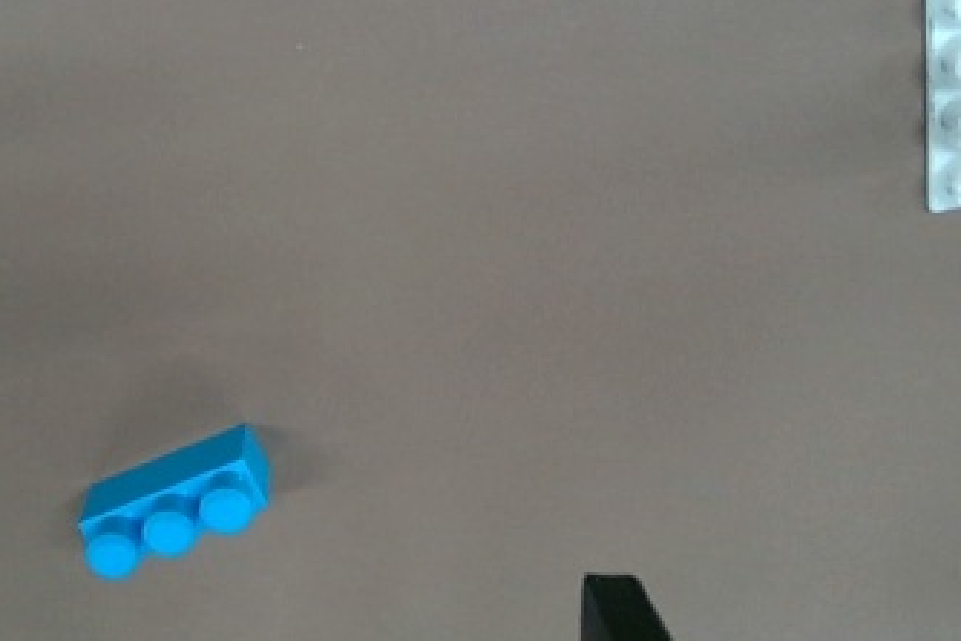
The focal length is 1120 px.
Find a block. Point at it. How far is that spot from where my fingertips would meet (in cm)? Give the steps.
Where the fingertips would meet: pixel (258, 600), depth: about 16.4 cm
Block: pixel (208, 484), depth: about 56.3 cm
Forward = object depth - fingertip depth = 56.3 - 16.4 = 39.9 cm
Right of the fingertips: about -5.0 cm
Down from the fingertips: about 9.2 cm
Total distance = sqrt(forward^2 + right^2 + down^2) = sqrt(39.9^2 + (-5.0)^2 + 9.2^2) = 41.3 cm
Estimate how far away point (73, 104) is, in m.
0.546
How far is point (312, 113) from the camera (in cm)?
55.2
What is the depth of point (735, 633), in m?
0.653
